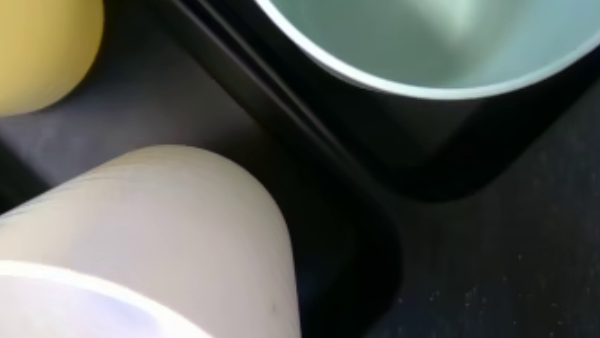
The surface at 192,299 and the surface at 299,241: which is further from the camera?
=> The surface at 299,241 is the farther one.
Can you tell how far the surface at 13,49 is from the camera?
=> Looks like 11.6 cm.
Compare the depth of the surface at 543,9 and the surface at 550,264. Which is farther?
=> My answer is the surface at 550,264.
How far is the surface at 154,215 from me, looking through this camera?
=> 9.5 cm.
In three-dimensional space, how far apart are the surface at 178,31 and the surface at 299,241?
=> I'd say 7.0 cm.
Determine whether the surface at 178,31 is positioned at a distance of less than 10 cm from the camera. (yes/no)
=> no
